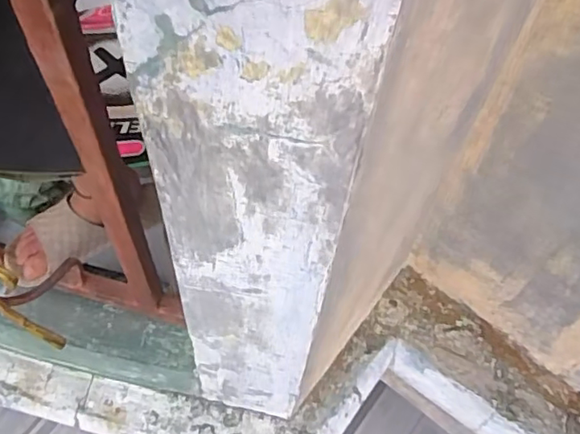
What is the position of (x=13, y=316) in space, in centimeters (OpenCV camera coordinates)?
(-29.5, 10.6, 59.1)

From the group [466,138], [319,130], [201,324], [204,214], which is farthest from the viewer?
[466,138]

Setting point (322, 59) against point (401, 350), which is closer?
point (322, 59)

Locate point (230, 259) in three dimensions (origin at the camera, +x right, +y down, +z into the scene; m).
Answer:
(-0.053, 0.037, 0.498)

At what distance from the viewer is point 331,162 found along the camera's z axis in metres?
0.356

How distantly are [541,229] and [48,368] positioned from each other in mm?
792

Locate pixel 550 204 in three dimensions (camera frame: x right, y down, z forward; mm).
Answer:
(322, -16, 763)

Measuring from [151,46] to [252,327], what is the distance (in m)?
0.392

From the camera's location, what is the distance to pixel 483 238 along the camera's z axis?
890 mm

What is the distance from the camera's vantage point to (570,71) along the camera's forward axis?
614 mm

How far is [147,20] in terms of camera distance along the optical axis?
28.4cm

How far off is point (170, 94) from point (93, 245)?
54.9 cm

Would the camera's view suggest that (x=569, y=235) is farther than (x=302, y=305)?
Yes

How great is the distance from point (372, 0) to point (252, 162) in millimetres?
144

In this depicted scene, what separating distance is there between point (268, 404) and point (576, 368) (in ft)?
1.632

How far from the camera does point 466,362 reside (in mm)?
1038

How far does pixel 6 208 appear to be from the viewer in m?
0.963

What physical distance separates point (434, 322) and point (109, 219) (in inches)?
26.07

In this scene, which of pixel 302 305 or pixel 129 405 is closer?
pixel 302 305

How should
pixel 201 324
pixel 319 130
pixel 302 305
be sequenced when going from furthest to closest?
pixel 201 324, pixel 302 305, pixel 319 130

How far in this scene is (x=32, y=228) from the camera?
2.672ft

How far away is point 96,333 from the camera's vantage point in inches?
33.13

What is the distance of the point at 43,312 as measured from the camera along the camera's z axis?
2.816 ft
